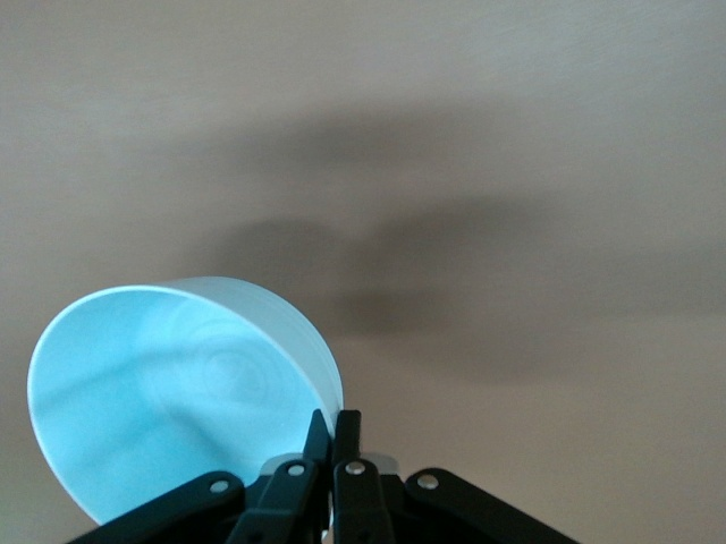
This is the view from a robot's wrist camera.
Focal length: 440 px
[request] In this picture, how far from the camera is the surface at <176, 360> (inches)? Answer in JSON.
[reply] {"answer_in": 8.2}
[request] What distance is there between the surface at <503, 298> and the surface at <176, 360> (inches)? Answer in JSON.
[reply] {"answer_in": 7.2}
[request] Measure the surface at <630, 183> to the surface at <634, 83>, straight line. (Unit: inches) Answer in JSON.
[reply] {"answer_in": 1.9}
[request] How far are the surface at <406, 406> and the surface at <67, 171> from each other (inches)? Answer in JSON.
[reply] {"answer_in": 11.1}
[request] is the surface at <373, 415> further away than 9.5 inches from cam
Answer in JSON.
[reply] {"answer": true}
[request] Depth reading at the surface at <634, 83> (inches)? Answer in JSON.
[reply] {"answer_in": 8.1}
